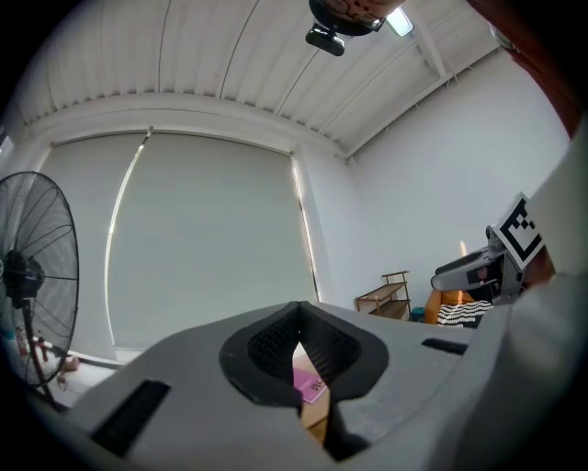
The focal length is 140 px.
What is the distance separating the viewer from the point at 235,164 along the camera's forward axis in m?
1.290

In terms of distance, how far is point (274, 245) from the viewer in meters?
1.241

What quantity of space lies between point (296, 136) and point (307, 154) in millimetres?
305

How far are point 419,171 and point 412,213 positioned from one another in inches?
21.47

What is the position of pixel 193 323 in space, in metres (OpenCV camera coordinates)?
(-0.690, 0.606, 0.718)

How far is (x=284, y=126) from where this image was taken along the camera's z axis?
57.48 inches

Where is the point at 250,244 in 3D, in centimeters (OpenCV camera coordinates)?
(-37.6, 8.6, 112.8)

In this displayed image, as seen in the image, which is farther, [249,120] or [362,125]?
[362,125]

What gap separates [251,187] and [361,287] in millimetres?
1560

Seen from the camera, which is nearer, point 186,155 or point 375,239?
point 186,155

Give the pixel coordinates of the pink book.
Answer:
(308, 384)

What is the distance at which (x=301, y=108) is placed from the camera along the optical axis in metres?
1.410

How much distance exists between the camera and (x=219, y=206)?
3.538 feet

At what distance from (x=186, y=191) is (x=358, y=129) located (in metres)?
2.444

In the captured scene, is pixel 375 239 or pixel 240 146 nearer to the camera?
pixel 240 146

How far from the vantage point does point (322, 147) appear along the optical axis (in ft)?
6.157

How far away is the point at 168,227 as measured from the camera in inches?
32.16

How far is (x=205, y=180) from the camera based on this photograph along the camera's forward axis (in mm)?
1071
